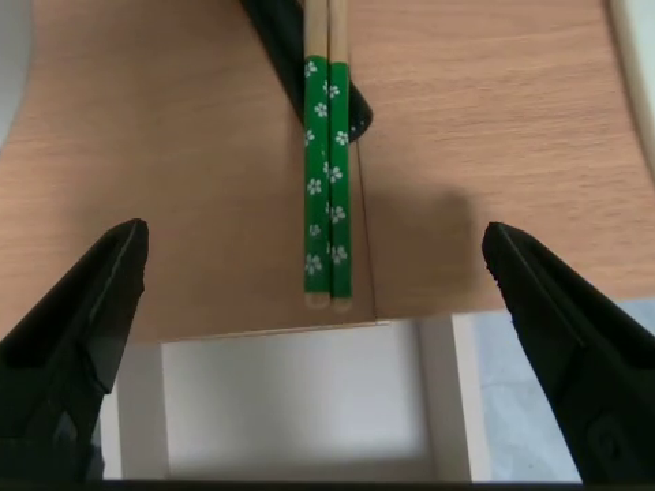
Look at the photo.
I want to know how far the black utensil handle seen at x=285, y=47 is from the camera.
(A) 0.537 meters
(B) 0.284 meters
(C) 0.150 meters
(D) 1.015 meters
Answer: C
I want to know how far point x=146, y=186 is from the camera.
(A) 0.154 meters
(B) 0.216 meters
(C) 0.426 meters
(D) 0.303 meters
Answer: A
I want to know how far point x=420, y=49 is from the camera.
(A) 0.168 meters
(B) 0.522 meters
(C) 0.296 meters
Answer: A
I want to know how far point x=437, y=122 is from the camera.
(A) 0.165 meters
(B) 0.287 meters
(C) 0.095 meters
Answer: A
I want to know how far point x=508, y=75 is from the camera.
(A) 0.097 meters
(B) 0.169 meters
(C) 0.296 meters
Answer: B
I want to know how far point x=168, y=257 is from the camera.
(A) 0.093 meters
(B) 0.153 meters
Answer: B
